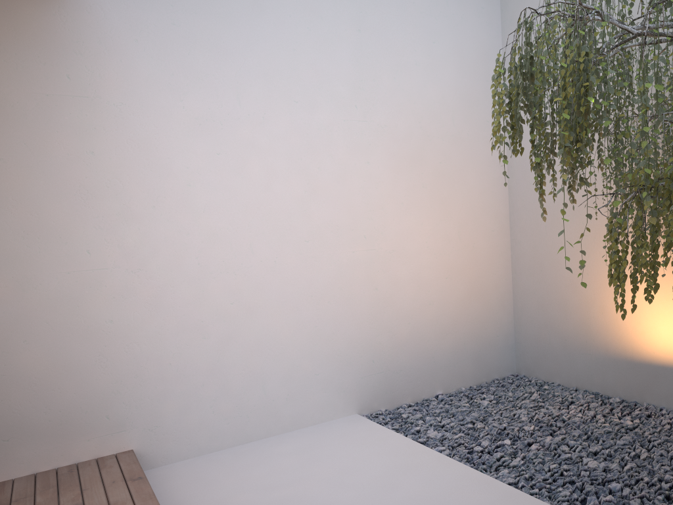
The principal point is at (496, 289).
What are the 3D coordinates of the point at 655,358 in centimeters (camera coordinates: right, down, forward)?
(109, 45, 364)

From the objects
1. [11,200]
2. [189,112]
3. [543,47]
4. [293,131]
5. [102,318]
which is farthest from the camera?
[293,131]

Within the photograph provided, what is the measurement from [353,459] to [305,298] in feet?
3.70

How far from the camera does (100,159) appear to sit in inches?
113

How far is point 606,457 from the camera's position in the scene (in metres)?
2.91

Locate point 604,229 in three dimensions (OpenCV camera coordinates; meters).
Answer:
(0.78, -0.42, 3.87)

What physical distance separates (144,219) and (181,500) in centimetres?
150

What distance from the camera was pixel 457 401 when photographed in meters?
4.07

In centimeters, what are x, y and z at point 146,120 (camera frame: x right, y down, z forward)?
(-188, -92, 298)

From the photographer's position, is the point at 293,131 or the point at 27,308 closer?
the point at 27,308

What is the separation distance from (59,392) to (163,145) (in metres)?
1.38

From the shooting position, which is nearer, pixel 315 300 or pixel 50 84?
pixel 50 84

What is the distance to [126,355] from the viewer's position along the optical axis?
9.76 feet

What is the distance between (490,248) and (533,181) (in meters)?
0.63

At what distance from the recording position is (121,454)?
9.65 ft

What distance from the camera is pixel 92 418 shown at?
289cm

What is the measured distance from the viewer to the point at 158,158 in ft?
9.93

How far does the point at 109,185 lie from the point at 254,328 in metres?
1.08

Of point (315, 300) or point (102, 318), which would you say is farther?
point (315, 300)

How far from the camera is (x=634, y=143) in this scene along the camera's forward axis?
2175mm

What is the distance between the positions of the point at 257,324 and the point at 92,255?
3.00 ft

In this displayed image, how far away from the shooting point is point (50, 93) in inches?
107

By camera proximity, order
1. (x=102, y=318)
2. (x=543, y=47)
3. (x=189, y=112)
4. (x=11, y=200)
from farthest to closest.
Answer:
(x=189, y=112)
(x=102, y=318)
(x=11, y=200)
(x=543, y=47)
